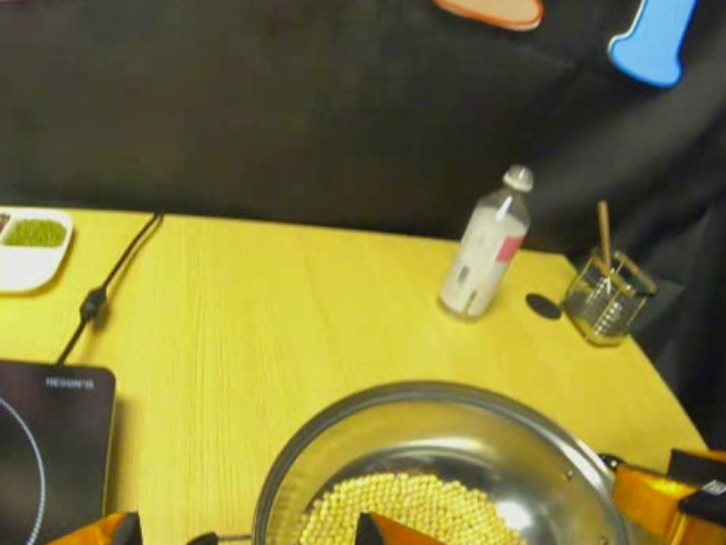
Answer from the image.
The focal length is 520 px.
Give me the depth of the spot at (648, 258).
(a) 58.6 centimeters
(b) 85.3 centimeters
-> b
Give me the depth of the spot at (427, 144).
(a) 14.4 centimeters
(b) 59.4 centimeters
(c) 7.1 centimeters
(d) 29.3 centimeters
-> b
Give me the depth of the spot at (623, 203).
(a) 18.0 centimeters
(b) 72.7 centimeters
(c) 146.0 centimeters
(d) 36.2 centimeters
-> b
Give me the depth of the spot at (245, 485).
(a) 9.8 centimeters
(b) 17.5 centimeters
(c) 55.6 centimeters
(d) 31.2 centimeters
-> d
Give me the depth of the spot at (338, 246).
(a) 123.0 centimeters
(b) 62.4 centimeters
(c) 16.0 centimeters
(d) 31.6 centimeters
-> b
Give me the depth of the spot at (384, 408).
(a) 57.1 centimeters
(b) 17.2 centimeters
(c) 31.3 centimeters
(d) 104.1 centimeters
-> c
